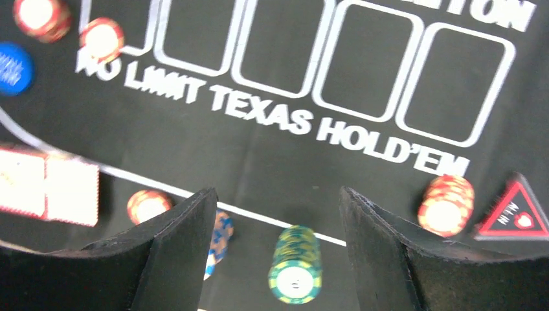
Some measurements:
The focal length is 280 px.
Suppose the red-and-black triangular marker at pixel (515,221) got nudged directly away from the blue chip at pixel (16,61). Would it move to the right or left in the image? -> Right
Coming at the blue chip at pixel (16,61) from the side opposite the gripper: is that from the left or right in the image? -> Left
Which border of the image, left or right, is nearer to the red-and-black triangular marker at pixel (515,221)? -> Right
